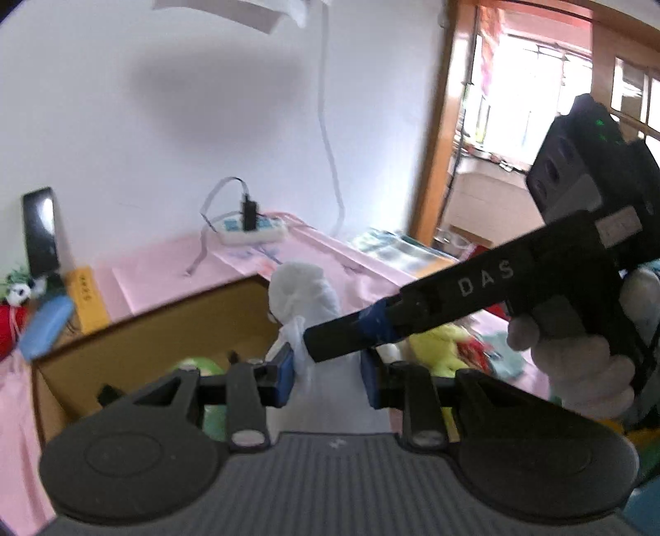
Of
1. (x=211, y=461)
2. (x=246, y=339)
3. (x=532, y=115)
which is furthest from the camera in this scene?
(x=532, y=115)

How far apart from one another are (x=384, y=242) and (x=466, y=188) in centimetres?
177.1

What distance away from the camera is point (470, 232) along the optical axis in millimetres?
2585

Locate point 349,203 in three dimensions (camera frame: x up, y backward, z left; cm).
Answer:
(27.2, -117.0, -3.6)

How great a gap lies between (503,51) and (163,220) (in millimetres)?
2935

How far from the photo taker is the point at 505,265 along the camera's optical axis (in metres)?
0.092

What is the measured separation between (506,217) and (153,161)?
8.462ft

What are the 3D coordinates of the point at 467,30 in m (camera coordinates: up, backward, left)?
(1.392, -1.220, -0.731)

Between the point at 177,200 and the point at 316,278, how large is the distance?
0.627m

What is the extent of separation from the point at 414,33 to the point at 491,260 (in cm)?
141.1

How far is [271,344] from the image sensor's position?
427mm

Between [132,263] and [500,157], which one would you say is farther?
[500,157]

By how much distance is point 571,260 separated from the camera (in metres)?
0.084

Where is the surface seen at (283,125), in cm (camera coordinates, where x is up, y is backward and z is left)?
(41.1, -77.6, 15.9)

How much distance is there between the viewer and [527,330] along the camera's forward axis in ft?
0.417

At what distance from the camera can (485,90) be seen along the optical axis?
185.4cm

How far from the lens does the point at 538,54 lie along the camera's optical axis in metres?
1.789

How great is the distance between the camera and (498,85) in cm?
205.8

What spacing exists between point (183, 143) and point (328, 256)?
0.435 m

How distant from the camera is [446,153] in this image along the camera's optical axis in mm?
1596

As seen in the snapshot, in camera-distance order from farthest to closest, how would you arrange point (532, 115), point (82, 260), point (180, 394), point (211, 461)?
1. point (532, 115)
2. point (82, 260)
3. point (180, 394)
4. point (211, 461)

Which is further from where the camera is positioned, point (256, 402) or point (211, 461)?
point (256, 402)

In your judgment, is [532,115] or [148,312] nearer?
[148,312]
